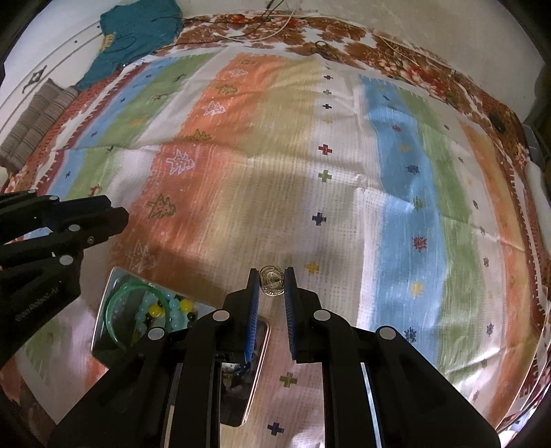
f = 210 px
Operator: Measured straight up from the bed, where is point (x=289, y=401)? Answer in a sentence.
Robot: Its height is 1.8 cm.
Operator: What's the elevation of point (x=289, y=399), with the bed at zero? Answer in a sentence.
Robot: Its height is 1.7 cm.
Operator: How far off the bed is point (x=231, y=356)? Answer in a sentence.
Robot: It's 13.7 cm up.
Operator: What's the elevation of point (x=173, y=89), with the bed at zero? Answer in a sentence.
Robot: It's 0.0 cm up.
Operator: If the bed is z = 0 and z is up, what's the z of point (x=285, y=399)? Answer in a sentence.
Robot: It's 1.7 cm up.
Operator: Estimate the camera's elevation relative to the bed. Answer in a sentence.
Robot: It's 21.4 cm up.
